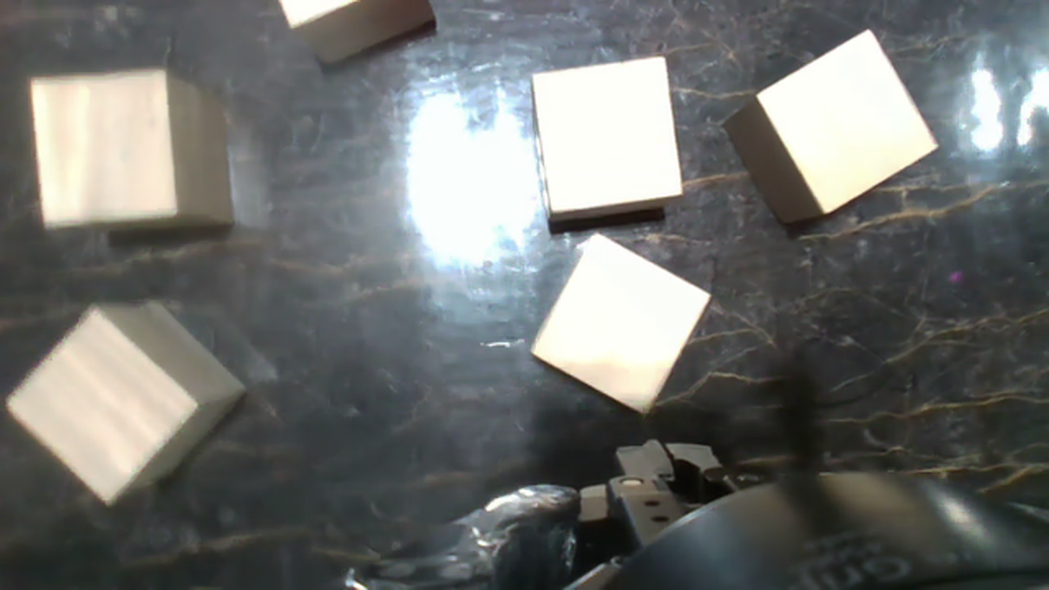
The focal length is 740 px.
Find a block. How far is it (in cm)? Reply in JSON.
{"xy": [128, 392], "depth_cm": 32.2}
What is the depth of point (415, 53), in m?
0.38
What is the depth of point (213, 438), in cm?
38.1
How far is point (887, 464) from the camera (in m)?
0.39
